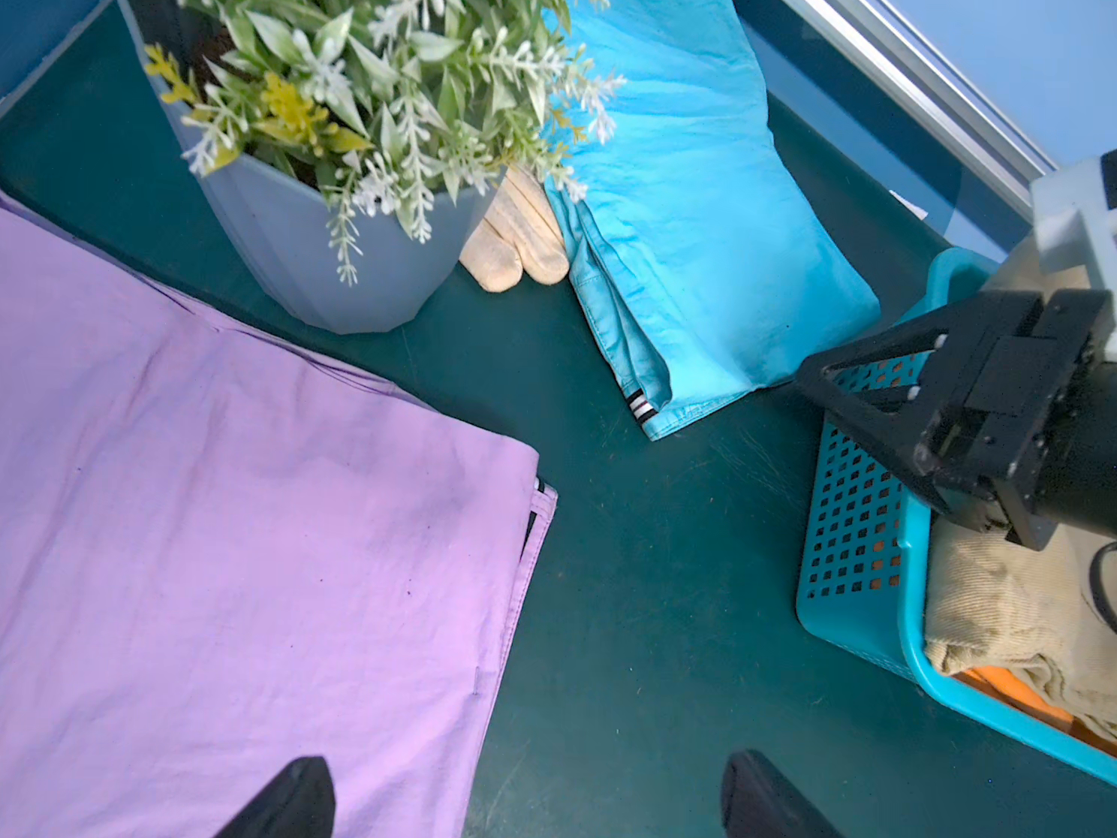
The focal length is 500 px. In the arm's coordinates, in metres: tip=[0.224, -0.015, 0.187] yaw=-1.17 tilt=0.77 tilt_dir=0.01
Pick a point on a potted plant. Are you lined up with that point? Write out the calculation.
Potted plant: pixel (347, 100)
Going straight down, the gripper lands at: (419, 636)
Error right in the image ~ -0.043 m
Error up in the image ~ 0.132 m
Image right, in the arm's axes = (cos(yaw), sin(yaw)) = (cos(-1.17), sin(-1.17)) = (0.390, -0.921)
Image up, in the arm's axes = (-sin(yaw), cos(yaw)) = (0.921, 0.390)
Move = error right * image right + error up * image up = -0.043 * (0.390, -0.921) + 0.132 * (0.921, 0.390) = (0.105, 0.091) m
Target = tip + move = (0.224, -0.015) + (0.105, 0.091) = (0.329, 0.076) m
Distance to move = sqrt(0.105**2 + 0.091**2) = 0.139 m
Lined up (within 0.02 m)? 0.139 >= 0.02, so no
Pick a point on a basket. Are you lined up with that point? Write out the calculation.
Basket: pixel (868, 528)
Going straight down, the gripper lands at: (419, 636)
Error right in the image ~ 0.240 m
Error up in the image ~ 0.049 m
Image right, in the arm's axes = (cos(yaw), sin(yaw)) = (cos(-1.17), sin(-1.17)) = (0.390, -0.921)
Image up, in the arm's axes = (-sin(yaw), cos(yaw)) = (0.921, 0.390)
Move = error right * image right + error up * image up = 0.240 * (0.390, -0.921) + 0.049 * (0.921, 0.390) = (0.139, -0.202) m
Target = tip + move = (0.224, -0.015) + (0.139, -0.202) = (0.363, -0.217) m
Distance to move = sqrt(0.139**2 + (-0.202)**2) = 0.245 m
Lined up (within 0.02 m)? 0.245 >= 0.02, so no
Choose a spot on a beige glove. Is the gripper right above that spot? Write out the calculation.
Beige glove: pixel (518, 240)
Going straight down, the gripper lands at: (419, 636)
Error right in the image ~ 0.052 m
Error up in the image ~ 0.214 m
Image right, in the arm's axes = (cos(yaw), sin(yaw)) = (cos(-1.17), sin(-1.17)) = (0.390, -0.921)
Image up, in the arm's axes = (-sin(yaw), cos(yaw)) = (0.921, 0.390)
Move = error right * image right + error up * image up = 0.052 * (0.390, -0.921) + 0.214 * (0.921, 0.390) = (0.217, 0.036) m
Target = tip + move = (0.224, -0.015) + (0.217, 0.036) = (0.441, 0.021) m
Distance to move = sqrt(0.217**2 + 0.036**2) = 0.220 m
Lined up (within 0.02 m)? 0.220 >= 0.02, so no
